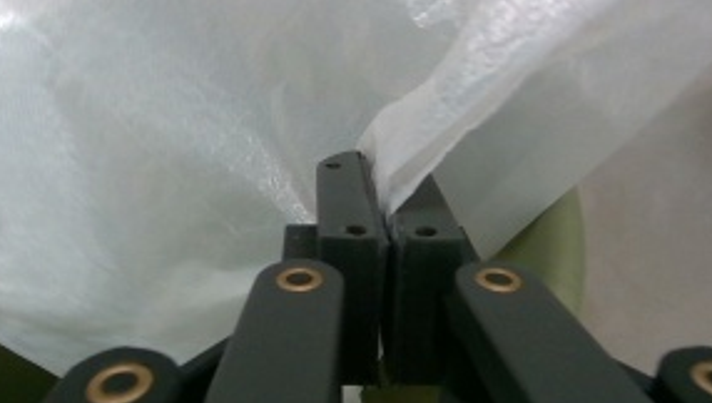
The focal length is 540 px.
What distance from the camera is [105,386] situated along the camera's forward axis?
5.9 centimetres

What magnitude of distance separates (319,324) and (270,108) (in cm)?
11.1

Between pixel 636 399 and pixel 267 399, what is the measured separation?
3.8cm

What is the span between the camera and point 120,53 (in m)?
0.168

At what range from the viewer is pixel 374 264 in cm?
8.5

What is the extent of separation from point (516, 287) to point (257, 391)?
0.129 feet

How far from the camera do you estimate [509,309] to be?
70mm

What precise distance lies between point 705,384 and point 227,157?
0.449 feet

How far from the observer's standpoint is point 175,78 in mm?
169

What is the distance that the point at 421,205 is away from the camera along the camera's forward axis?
9.9 cm

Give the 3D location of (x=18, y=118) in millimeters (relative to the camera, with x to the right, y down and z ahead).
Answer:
(-103, -25, 161)

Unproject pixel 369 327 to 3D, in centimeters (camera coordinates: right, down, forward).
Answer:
(0.2, 2.0, 8.6)

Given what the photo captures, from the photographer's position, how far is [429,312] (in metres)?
0.085

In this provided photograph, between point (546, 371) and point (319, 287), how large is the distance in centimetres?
3.1

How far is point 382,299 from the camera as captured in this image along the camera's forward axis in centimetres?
8.8

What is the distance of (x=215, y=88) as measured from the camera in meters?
0.169

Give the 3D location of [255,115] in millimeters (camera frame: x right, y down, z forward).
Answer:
(-31, -27, 167)

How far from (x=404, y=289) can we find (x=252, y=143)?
9.7cm
